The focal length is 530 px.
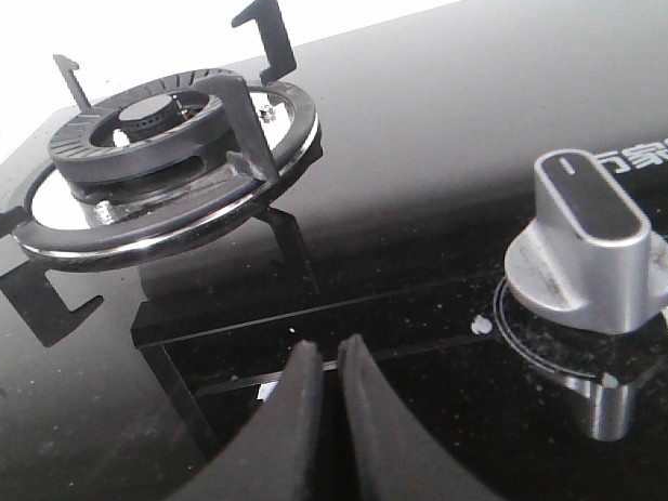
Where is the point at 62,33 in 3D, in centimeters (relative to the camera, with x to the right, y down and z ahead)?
(-29.0, -23.3, 56.0)

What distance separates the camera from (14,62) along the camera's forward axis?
1.902 ft

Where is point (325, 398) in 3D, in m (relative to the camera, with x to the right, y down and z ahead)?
(-0.001, 0.024, 0.089)

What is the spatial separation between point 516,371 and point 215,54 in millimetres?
518

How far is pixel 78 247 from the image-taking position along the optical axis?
0.247m

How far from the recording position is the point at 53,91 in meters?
0.568

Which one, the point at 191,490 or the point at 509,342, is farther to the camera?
the point at 509,342

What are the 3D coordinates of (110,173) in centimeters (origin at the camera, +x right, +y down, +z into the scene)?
(-11.2, -3.9, 26.6)

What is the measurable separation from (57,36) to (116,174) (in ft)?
1.314

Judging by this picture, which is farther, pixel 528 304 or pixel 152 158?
pixel 152 158

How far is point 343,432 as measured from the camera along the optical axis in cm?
8.6

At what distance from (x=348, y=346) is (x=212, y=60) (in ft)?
1.751

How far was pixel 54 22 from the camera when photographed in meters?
0.553

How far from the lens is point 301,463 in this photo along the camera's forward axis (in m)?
0.064

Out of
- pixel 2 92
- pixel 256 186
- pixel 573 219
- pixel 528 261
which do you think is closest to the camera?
pixel 573 219

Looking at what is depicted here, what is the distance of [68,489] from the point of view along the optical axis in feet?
0.508

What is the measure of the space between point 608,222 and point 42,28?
24.33 inches

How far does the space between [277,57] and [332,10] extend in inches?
9.65

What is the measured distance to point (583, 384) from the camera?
0.438 feet

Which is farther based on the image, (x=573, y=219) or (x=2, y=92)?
(x=2, y=92)

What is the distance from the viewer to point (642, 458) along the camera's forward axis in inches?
4.59

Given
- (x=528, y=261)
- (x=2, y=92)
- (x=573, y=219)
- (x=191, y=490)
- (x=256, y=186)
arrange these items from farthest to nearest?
(x=2, y=92), (x=256, y=186), (x=528, y=261), (x=573, y=219), (x=191, y=490)

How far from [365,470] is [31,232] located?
26.2 centimetres
